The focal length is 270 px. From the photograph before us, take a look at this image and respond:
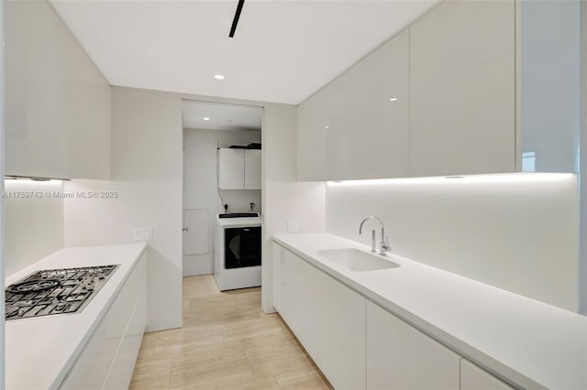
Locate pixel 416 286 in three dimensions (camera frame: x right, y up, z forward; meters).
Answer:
(0.63, -0.46, 1.39)

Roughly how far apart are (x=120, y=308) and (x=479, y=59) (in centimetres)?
214

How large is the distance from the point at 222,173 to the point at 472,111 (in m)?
3.59

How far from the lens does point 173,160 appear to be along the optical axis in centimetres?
267

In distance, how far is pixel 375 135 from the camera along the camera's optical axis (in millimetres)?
1749

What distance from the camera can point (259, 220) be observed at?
412 centimetres

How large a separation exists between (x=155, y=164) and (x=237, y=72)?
3.89 ft

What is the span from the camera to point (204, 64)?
79.7 inches

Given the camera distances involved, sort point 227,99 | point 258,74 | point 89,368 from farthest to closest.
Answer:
point 227,99
point 258,74
point 89,368

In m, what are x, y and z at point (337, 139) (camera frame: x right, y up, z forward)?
(0.36, 0.45, 2.21)

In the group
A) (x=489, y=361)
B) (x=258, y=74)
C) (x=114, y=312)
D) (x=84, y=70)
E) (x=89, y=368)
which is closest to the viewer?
(x=489, y=361)

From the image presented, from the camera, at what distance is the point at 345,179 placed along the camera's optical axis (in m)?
2.13

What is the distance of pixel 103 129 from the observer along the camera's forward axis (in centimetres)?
223

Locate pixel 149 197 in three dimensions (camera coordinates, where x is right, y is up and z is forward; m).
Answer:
(-1.36, -0.02, 2.60)

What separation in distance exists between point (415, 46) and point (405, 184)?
87 cm

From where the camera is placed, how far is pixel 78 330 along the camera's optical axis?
1.00m

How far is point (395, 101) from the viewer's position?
1579mm

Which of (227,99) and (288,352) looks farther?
(227,99)

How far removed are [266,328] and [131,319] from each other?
1.30 m

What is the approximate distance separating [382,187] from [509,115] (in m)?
1.20

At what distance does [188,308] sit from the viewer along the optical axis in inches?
124

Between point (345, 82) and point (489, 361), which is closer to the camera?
point (489, 361)

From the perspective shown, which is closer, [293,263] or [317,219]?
[293,263]
